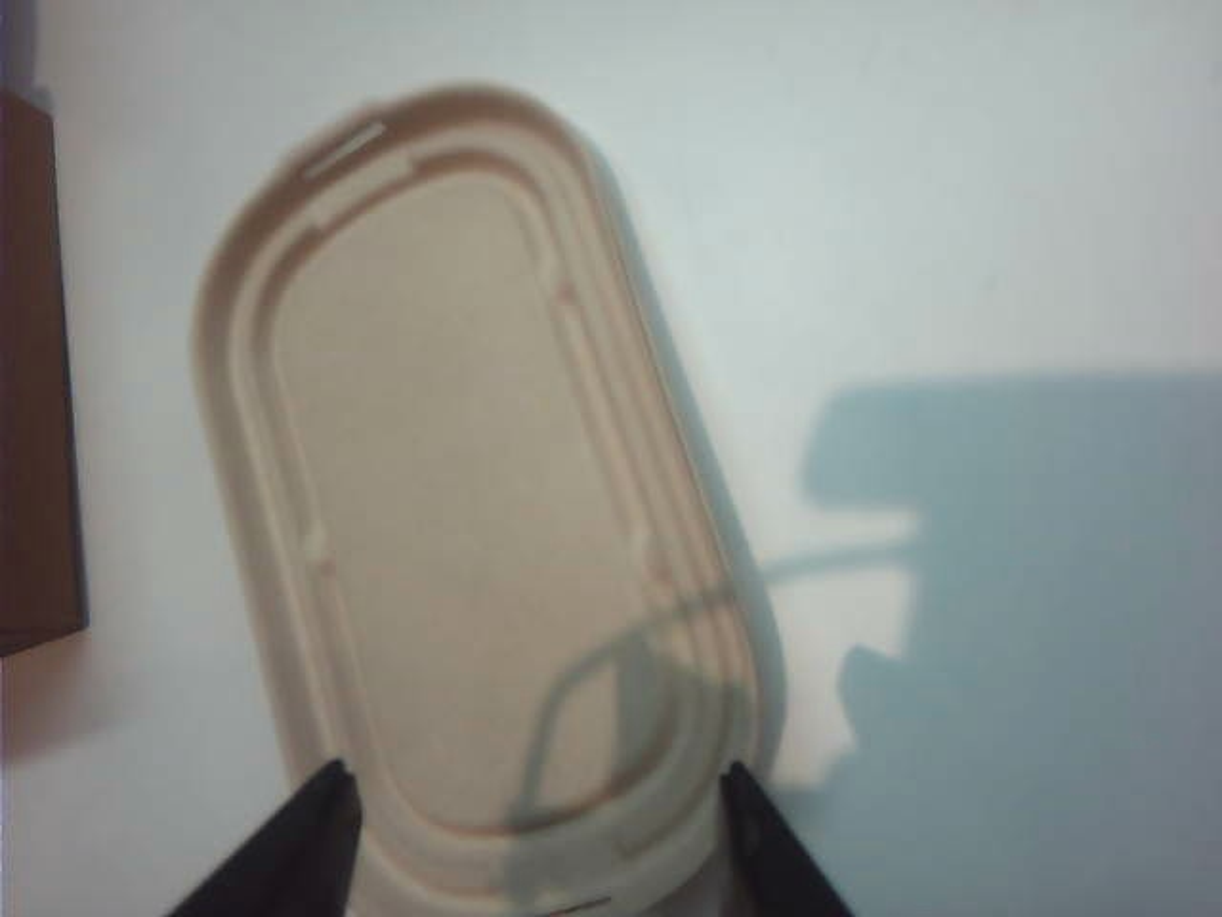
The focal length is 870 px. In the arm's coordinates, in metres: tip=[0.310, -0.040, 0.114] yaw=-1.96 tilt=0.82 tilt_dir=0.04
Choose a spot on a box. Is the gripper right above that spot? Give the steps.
Box: pixel (29, 383)
Spot straight below the gripper: (749, 721)
Error right in the image ≈ -0.227 m
Error up in the image ≈ 0.086 m
Image right, in the arm's axes = (cos(yaw), sin(yaw)) = (cos(-1.96), sin(-1.96)) = (-0.379, -0.925)
Image up, in the arm's axes = (-sin(yaw), cos(yaw)) = (0.925, -0.379)
Move = error right · image right + error up · image up = -0.227 · (-0.379, -0.925) + 0.086 · (0.925, -0.379) = (0.166, 0.177) m
New position = tip + move = (0.310, -0.040) + (0.166, 0.177) = (0.476, 0.137) m
Distance to move = √(0.166² + 0.177²) = 0.243 m
Lined up (within 0.02 m)? 0.243 ≥ 0.02, so no
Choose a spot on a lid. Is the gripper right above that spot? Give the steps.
Lid: pixel (478, 478)
Spot straight below the gripper: (749, 721)
Error right in the image ≈ -0.068 m
Error up in the image ≈ 0.051 m
Image right, in the arm's axes = (cos(yaw), sin(yaw)) = (cos(-1.96), sin(-1.96)) = (-0.379, -0.925)
Image up, in the arm's axes = (-sin(yaw), cos(yaw)) = (0.925, -0.379)
Move = error right · image right + error up · image up = -0.068 · (-0.379, -0.925) + 0.051 · (0.925, -0.379) = (0.073, 0.044) m
New position = tip + move = (0.310, -0.040) + (0.073, 0.044) = (0.383, 0.004) m
Distance to move = √(0.073² + 0.044²) = 0.085 m
Lined up (within 0.02 m)? 0.085 ≥ 0.02, so no
